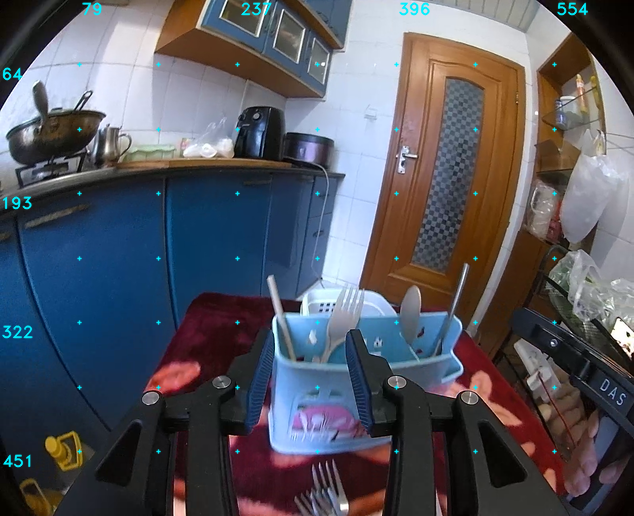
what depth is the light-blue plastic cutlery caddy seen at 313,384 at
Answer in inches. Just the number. 6.3
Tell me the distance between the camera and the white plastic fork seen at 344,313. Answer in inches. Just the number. 8.2
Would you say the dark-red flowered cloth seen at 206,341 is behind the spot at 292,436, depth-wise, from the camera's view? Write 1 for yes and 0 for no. 1
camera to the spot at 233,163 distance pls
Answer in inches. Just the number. 25.0
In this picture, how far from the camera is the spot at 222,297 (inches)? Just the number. 17.9
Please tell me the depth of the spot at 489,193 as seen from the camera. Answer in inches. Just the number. 45.4
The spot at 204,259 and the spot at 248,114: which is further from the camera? spot at 248,114
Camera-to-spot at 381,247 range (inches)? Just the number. 61.0
